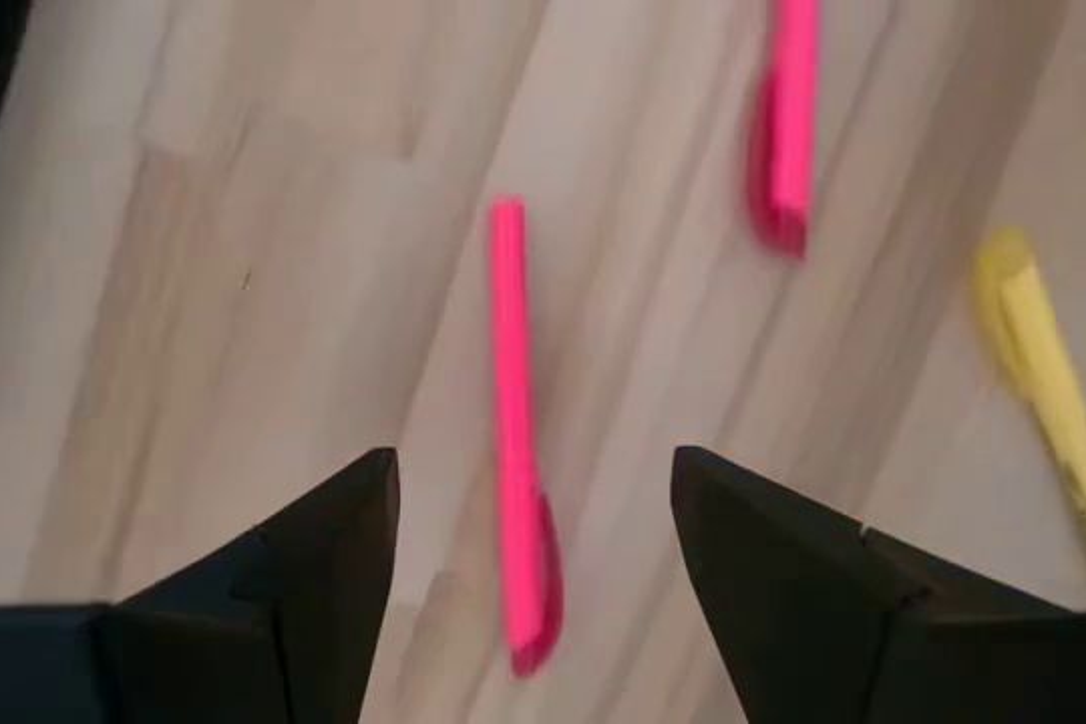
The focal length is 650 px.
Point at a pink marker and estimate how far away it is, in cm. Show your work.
Pixel: (527, 535)
Edge pixels: (510, 197), (536, 669)
Apparent size = sqrt((536 - 510)**2 + (669 - 197)**2) = 473 px
Actual size ~ 13.7 cm
Depth = focal length * actual size / apparent size = 650 * 13.7 / 473 = 18.8 cm
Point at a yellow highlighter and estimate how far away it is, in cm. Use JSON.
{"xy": [1014, 310], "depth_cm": 18.9}
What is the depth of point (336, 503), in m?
0.082
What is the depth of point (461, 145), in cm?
18.3
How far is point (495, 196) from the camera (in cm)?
18.4
